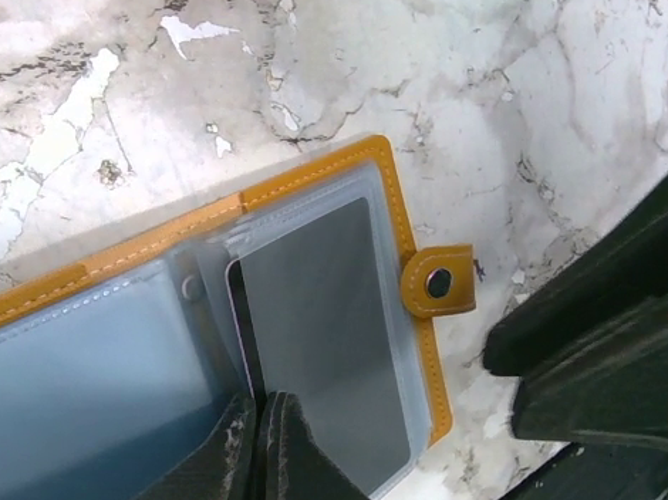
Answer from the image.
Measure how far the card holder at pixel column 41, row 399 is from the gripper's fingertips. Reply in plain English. Distance from the fingertips to the card holder at pixel column 41, row 399: 5.1 centimeters.
